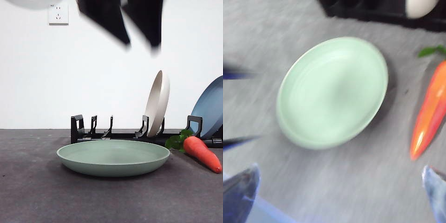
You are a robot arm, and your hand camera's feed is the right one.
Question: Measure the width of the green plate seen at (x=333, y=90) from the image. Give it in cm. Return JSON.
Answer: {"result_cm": 21.8}

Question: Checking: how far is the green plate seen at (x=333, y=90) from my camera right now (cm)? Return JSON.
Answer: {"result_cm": 42.4}

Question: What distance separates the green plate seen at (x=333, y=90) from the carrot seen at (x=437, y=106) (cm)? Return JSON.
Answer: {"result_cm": 18.0}

